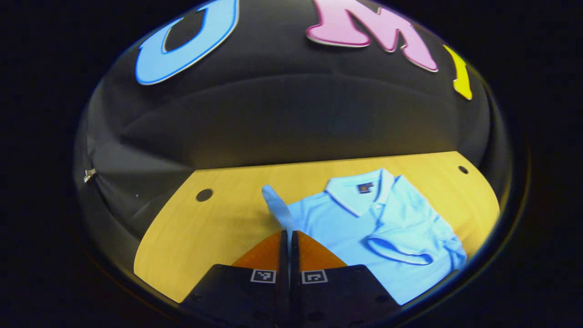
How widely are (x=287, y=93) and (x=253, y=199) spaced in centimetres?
24.9

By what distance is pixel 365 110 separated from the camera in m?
0.251

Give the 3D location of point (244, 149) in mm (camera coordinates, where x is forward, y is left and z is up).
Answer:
(344, 122, 49)

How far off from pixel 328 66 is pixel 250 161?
1.035 ft

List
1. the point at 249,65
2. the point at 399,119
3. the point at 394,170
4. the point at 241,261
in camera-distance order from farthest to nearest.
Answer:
the point at 394,170, the point at 399,119, the point at 249,65, the point at 241,261

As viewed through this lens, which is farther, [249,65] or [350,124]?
[350,124]

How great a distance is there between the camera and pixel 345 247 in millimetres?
178

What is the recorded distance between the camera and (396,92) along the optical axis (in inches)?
8.14

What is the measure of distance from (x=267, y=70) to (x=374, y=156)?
0.349 meters

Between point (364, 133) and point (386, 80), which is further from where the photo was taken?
point (364, 133)

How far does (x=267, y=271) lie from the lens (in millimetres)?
63

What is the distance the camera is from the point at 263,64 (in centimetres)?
18.2

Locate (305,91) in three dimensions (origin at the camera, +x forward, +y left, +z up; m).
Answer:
(0.226, -0.019, 0.150)

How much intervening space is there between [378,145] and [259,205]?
32.4 centimetres

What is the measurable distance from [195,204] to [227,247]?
0.574ft

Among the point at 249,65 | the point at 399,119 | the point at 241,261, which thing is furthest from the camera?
the point at 399,119

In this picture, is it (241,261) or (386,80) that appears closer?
(241,261)

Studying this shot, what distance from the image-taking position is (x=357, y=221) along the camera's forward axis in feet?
0.724

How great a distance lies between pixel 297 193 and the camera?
1.007ft

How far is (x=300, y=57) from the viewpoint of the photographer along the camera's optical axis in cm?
17.4

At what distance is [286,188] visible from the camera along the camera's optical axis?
321 millimetres

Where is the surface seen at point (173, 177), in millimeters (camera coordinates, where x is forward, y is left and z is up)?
(387, 425, -40)

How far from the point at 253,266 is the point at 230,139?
0.309 metres
